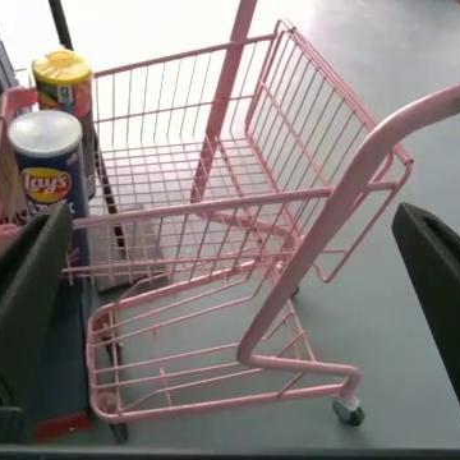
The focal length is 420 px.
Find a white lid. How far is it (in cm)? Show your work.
Location: (45, 129)
Endpoints: (8, 133), (81, 133)
Span in the image = 81 - 8 = 73 px
Physical span ≈ 6.7 cm
Depth = focal length · physical span / span in the image = 420 · 6.7 / 73 = 38.5 cm
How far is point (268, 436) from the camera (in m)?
1.003
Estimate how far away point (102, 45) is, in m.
2.318
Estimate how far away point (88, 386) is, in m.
0.950
